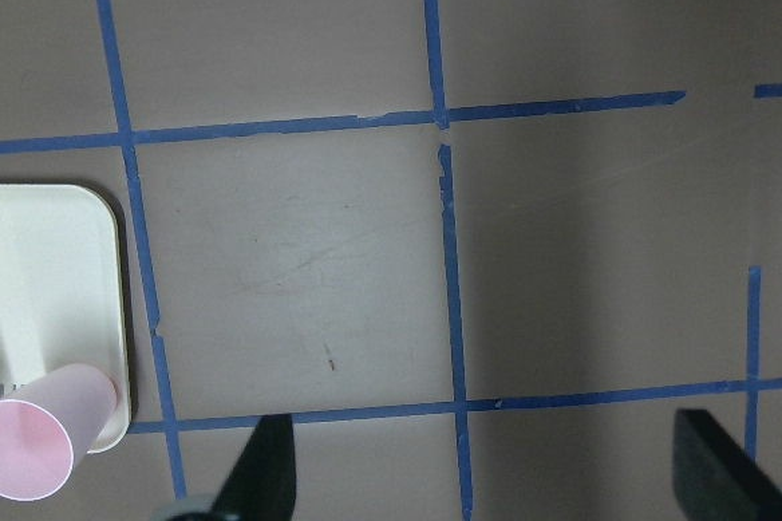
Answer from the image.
Question: What distance along the pointing axis separates the jaws from the pink cup, in inches?
Answer: 9.8

Question: The pink cup - right of the hand or not? True or false?
Answer: false

